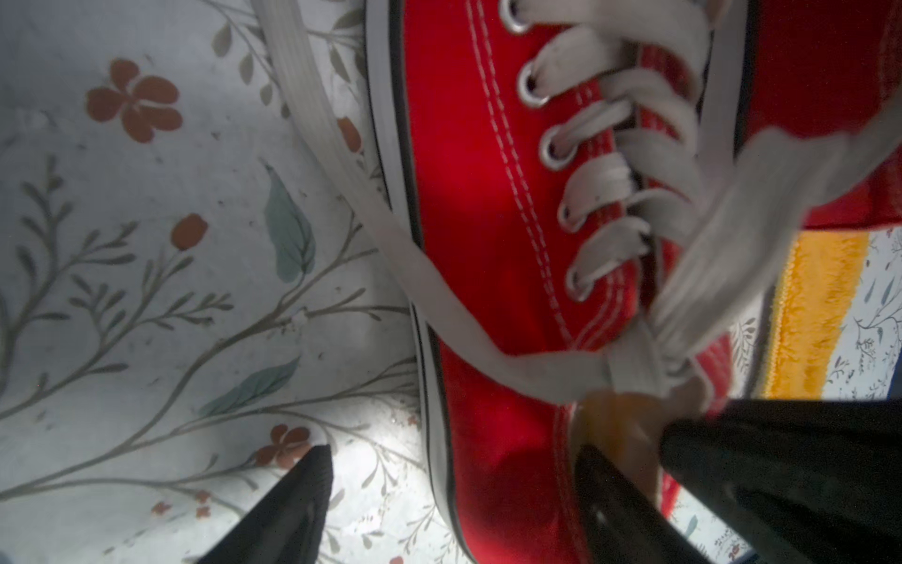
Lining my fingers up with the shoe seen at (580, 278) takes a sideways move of 3 cm to the right.
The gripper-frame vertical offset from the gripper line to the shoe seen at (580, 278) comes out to 6 cm up.
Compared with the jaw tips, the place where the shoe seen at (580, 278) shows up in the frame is higher.
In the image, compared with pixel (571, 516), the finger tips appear higher.
